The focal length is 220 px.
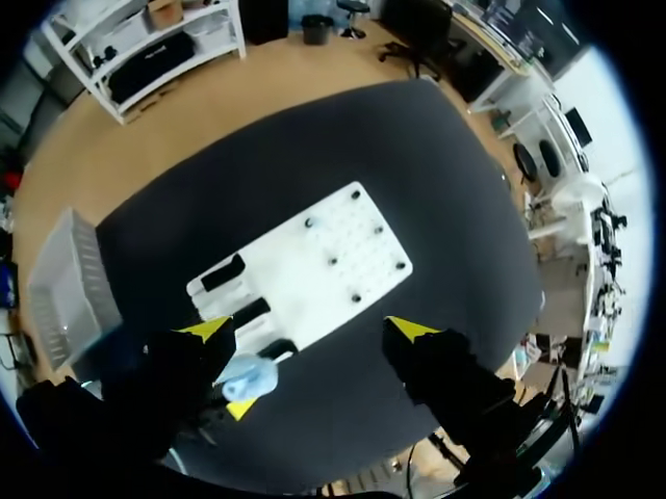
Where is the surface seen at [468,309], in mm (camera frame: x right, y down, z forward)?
(271, 120, 318)

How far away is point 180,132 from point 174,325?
1.369 m

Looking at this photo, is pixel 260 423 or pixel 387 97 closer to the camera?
pixel 260 423

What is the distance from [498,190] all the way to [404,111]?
285 mm

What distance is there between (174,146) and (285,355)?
4.629ft

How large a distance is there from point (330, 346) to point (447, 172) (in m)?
0.375

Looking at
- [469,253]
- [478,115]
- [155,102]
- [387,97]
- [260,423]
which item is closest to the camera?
[260,423]

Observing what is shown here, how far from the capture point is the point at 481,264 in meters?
0.336

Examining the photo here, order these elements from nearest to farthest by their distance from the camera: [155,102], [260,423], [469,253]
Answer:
[260,423]
[469,253]
[155,102]

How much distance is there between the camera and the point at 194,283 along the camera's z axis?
10.86 inches

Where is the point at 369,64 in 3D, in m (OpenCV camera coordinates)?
(0.425, -1.475, 1.344)

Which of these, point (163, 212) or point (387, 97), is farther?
point (387, 97)

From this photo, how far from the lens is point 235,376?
13.8cm

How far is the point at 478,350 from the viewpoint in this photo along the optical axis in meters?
0.307

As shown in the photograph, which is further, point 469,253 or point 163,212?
point 469,253

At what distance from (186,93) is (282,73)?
0.745m

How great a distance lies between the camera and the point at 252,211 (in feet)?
1.006

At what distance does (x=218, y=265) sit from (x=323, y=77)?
1581 mm

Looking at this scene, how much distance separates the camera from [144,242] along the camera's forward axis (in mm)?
280

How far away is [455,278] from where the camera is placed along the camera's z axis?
32.4cm

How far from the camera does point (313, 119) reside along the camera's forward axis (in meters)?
0.344

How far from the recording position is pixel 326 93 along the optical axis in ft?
4.068

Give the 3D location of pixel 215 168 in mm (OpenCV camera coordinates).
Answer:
(-164, -119, 312)
